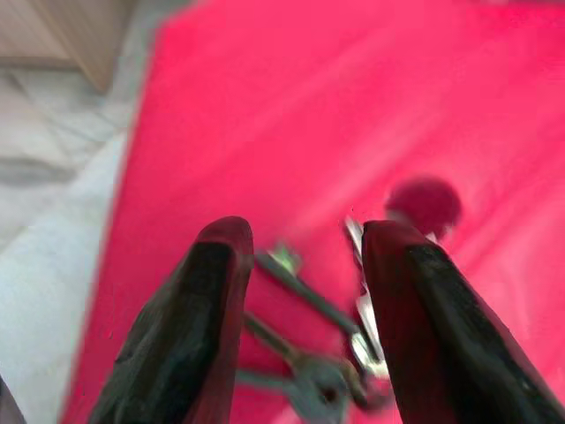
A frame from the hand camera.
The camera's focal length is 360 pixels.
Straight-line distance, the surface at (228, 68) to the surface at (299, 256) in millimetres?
I'd say 98 mm.
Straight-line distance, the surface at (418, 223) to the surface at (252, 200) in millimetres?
I'd say 70 mm.
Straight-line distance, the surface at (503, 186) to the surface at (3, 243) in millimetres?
I'd say 716 mm.
